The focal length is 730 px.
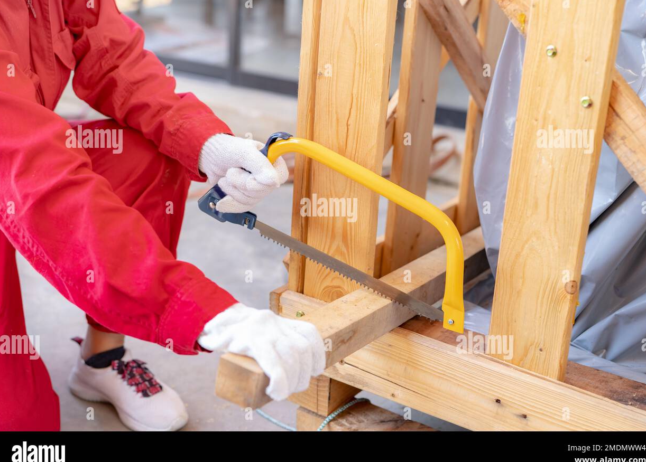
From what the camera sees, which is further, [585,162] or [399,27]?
[399,27]

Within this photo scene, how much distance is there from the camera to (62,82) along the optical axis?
4.98 feet

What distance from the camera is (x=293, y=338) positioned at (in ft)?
3.27

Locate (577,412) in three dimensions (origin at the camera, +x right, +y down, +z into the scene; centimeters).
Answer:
(43, 31, 123)

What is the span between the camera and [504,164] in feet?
5.40

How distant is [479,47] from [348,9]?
51cm

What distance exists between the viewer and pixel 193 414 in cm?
178

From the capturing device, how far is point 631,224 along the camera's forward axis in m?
1.48

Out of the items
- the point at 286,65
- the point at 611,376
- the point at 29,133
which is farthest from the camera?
the point at 286,65

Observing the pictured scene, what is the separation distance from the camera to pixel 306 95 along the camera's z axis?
1.43 m

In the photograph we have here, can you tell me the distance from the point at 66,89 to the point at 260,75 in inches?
51.5

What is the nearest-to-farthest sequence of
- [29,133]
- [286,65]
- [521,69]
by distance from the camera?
[29,133] < [521,69] < [286,65]

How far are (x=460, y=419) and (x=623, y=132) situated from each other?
1.93 ft

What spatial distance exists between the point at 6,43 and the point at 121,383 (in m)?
0.87

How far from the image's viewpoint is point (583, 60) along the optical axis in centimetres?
111

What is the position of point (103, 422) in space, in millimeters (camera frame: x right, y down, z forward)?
(-526, 460, 1746)

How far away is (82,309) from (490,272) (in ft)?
3.65

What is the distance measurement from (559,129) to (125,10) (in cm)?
511

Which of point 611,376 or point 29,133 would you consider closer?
point 29,133

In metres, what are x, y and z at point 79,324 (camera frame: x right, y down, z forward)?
(-0.72, 0.28, 2.14)

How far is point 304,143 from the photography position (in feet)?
4.34

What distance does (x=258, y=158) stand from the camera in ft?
4.46

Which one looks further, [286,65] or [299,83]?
[286,65]
